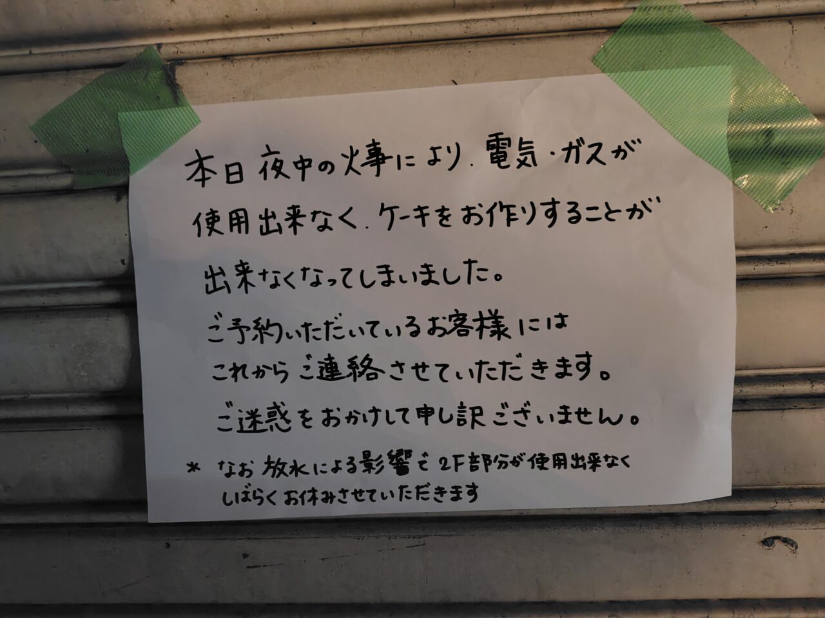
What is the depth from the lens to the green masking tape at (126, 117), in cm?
27.4
